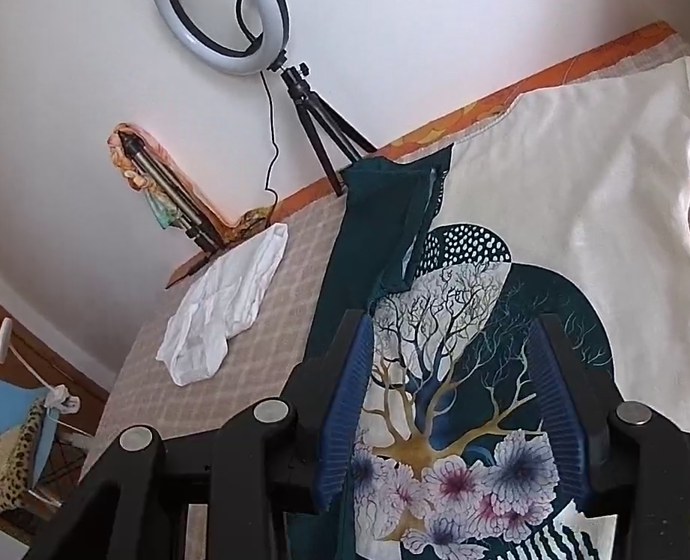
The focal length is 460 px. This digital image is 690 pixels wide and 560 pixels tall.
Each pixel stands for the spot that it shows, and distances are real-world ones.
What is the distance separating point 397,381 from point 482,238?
0.16m

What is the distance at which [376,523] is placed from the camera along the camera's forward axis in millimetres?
309

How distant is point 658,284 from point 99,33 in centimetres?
90.0

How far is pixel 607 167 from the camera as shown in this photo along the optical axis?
0.35m

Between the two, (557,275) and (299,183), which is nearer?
(557,275)

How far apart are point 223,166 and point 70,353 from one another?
1650 mm

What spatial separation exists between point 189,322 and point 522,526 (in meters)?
0.58

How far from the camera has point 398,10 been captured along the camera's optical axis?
1.793 feet

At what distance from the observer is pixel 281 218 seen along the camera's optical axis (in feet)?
2.67

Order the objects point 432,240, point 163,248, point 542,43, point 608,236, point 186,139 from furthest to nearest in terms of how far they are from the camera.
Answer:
point 163,248 > point 186,139 > point 542,43 > point 432,240 > point 608,236

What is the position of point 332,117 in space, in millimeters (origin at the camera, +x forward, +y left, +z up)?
(670, 25, 243)

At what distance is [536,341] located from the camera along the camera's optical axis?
0.351 feet

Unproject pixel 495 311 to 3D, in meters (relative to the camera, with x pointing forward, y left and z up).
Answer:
(0.358, -0.120, -0.027)

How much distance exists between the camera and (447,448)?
30.9 cm

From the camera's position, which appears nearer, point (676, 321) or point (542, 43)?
point (676, 321)

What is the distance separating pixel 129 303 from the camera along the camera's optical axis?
4.527ft

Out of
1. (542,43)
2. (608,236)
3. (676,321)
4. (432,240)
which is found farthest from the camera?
(542,43)

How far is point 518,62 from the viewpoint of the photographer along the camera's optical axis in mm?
559

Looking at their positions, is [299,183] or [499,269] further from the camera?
[299,183]

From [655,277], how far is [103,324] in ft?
5.74

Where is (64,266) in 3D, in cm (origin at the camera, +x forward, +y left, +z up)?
(134.3, 94.7, 0.2)

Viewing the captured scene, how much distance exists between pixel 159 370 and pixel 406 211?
21.30 inches

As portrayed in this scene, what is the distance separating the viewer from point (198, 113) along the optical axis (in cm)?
76.1
